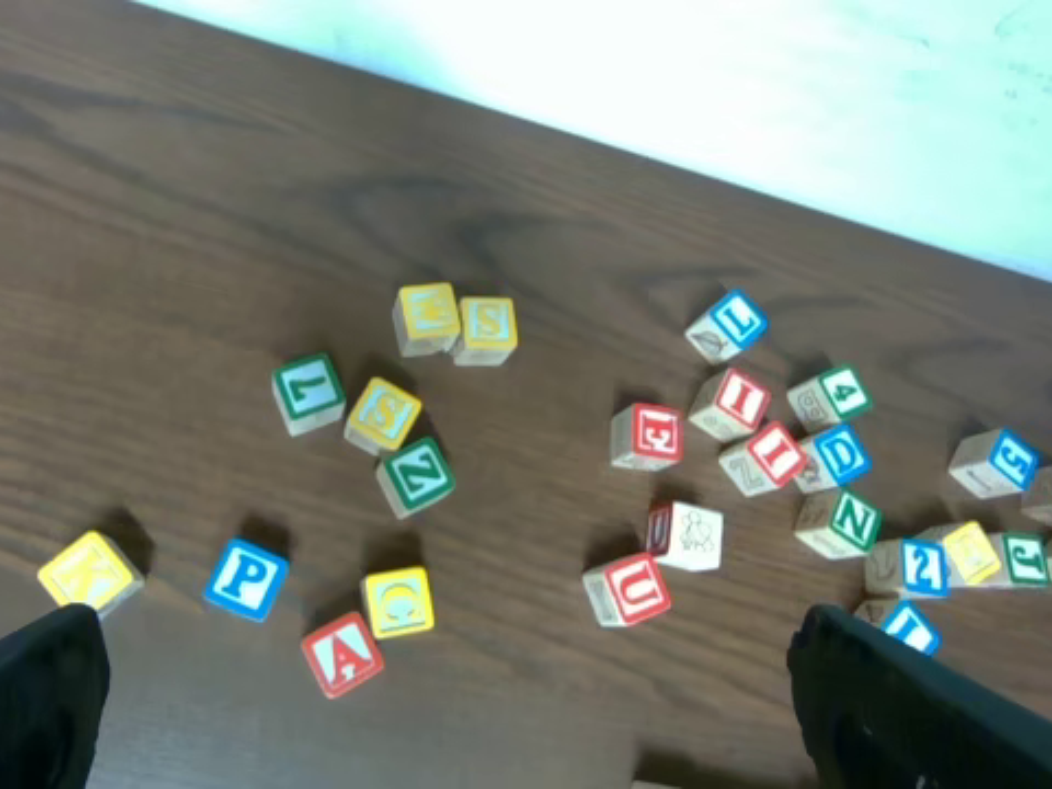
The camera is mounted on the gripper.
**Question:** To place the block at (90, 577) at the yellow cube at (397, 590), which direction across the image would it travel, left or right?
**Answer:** right

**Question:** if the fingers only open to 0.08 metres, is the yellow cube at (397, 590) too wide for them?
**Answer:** no

